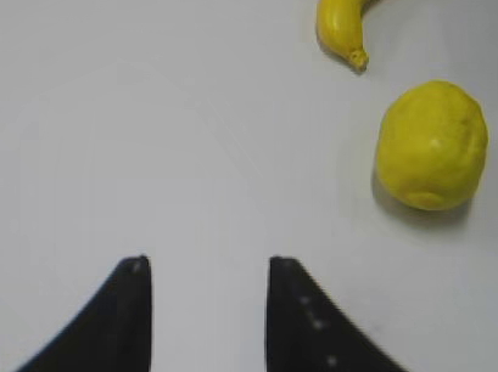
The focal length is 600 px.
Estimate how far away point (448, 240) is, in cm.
38.2
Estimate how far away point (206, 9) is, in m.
0.536
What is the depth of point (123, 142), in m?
0.446
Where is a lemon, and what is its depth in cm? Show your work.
Pixel: (431, 152)
Edges: (420, 207), (445, 81)
Apparent size = √((445 − 420)² + (207 − 81)²) = 128 px
Physical size ≈ 8.1 cm
Depth = focal length × physical size / apparent size = 600 × 8.1 / 128 = 38.0 cm
